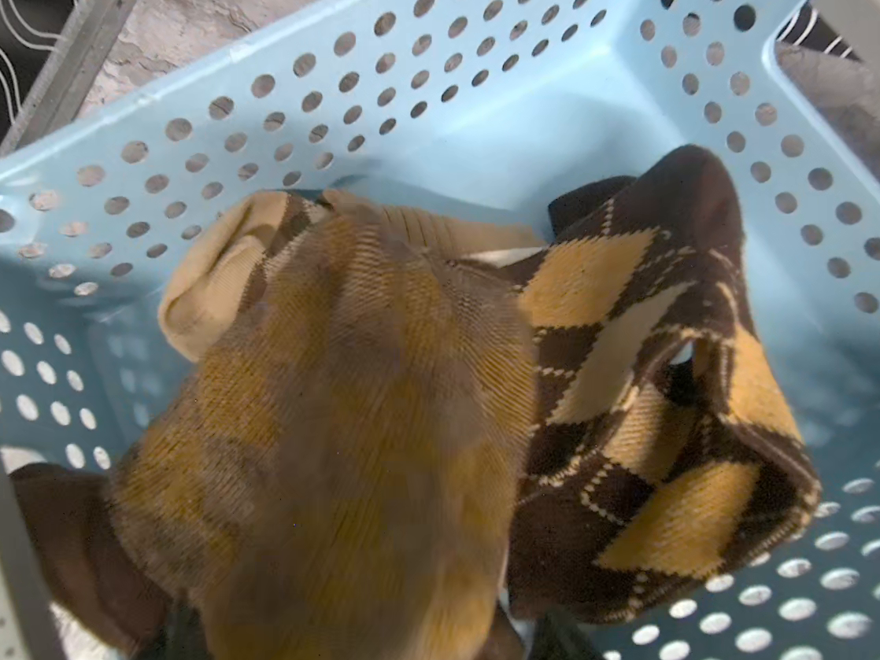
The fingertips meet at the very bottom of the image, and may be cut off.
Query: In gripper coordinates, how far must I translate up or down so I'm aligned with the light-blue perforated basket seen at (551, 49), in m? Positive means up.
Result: 0.091
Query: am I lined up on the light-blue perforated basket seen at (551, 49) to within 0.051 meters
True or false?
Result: False
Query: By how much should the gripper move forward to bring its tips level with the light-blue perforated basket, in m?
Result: 0.195
